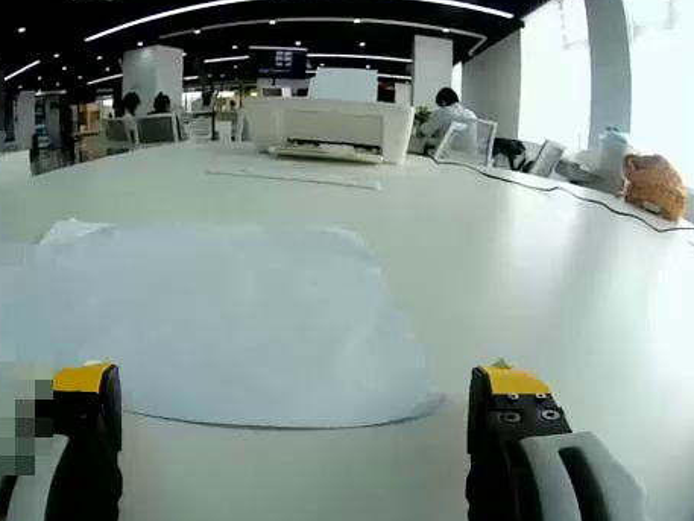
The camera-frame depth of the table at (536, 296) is 205 millimetres.
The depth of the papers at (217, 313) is 155 millimetres.
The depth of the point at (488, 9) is 2911 millimetres.
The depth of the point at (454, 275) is 228 millimetres.
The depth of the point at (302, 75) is 2888 millimetres.
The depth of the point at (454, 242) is 294 millimetres.
